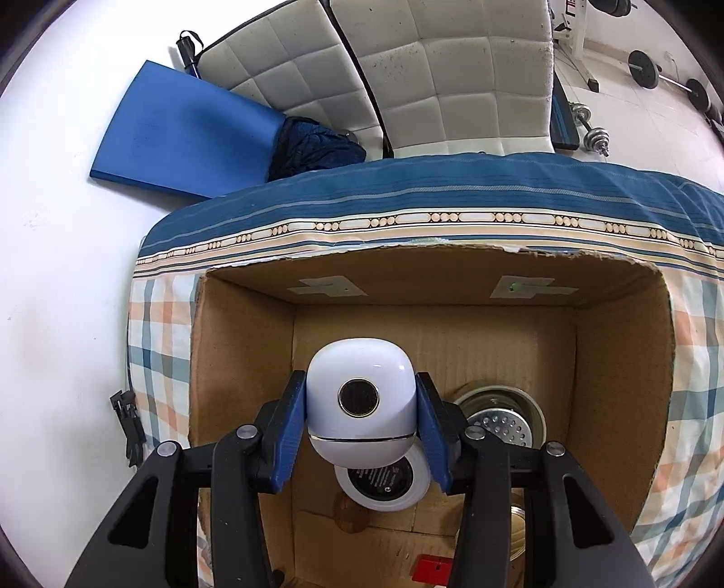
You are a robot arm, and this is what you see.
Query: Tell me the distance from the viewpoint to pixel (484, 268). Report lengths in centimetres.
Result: About 12.0cm.
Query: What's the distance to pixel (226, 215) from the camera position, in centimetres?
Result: Depth: 30.4cm.
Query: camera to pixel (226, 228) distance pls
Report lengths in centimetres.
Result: Looks like 30.0cm.
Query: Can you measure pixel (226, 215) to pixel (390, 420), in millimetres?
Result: About 312mm.
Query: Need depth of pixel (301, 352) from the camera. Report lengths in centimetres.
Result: 23.7cm, roughly.
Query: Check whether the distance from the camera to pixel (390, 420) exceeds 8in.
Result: no
